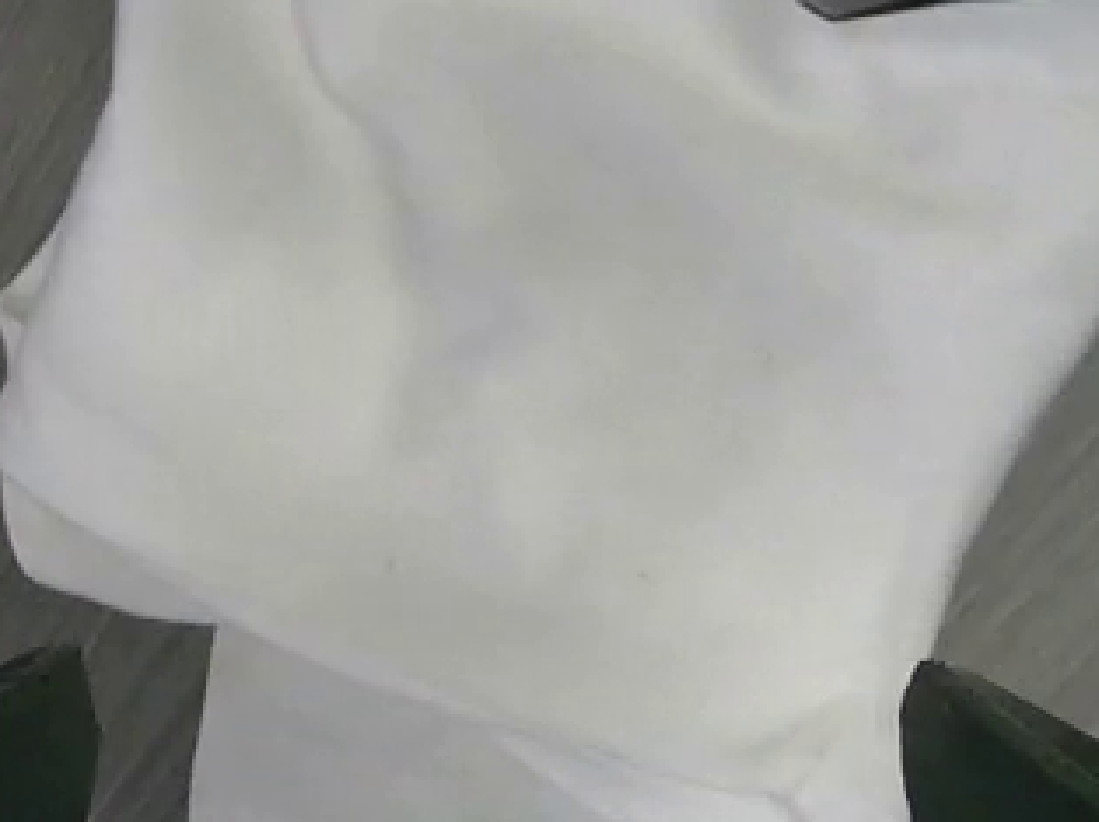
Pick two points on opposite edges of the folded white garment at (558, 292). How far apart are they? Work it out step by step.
True size ≈ 16.8 cm
Endpoints: (81, 178), (1041, 409)
Size in pixels = √((1041 - 81)² + (409 - 178)²) = 987 px
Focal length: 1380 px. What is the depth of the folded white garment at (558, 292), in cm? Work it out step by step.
Distance from the camera = focal length · true size / size in pixels = 1380 · 16.8 / 987 = 23.5 cm
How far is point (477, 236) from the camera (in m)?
0.235
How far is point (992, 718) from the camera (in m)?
0.123
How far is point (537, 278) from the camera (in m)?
0.234
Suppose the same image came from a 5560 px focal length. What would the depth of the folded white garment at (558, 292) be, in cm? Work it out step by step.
Distance from the camera = focal length · true size / size in pixels = 5560 · 16.8 / 987 = 94.6 cm
